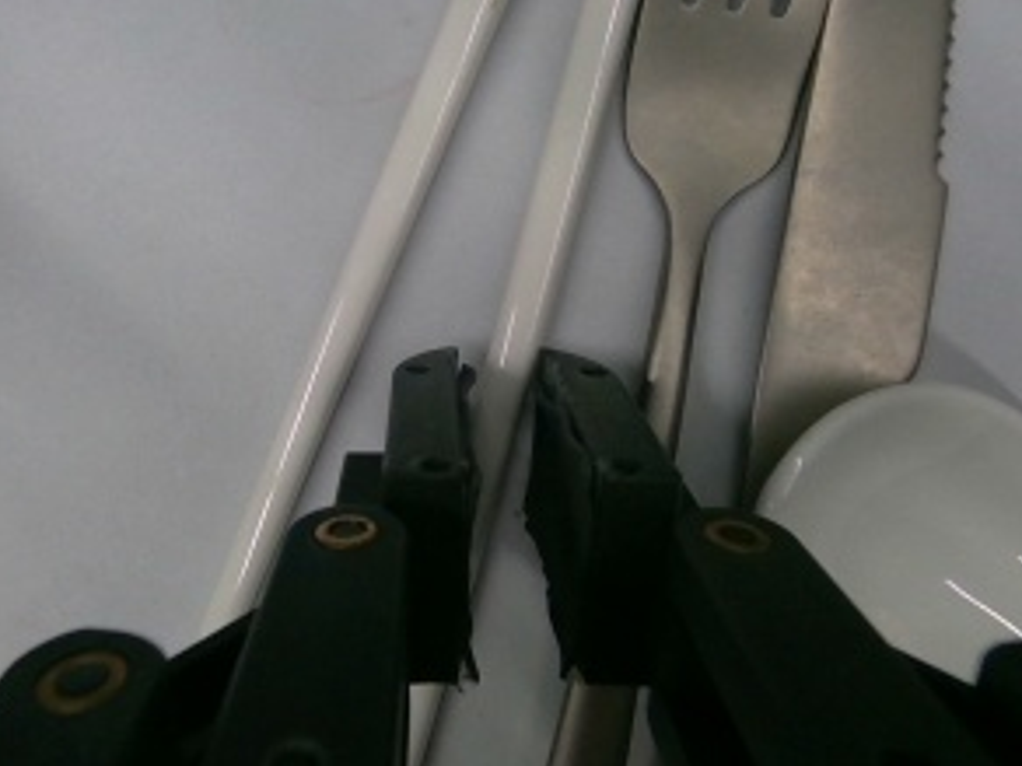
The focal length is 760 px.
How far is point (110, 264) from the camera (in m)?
0.115
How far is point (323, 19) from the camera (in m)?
0.110
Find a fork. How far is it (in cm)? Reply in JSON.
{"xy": [726, 40], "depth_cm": 10.2}
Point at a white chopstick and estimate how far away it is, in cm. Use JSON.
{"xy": [299, 442], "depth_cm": 11.3}
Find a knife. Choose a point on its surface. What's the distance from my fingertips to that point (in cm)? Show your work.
Where the fingertips would meet: pixel (479, 397), depth ≈ 11.2 cm
Knife: pixel (859, 250), depth ≈ 10.3 cm
Forward = object depth - fingertip depth = 10.3 - 11.2 = -0.9 cm
Right of the fingertips ≈ 5.1 cm
Down from the fingertips ≈ -2.1 cm
Distance = √(forward² + right² + down²) = √((-0.9)² + 5.1² + (-2.1)²) = 5.6 cm
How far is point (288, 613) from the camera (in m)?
0.055
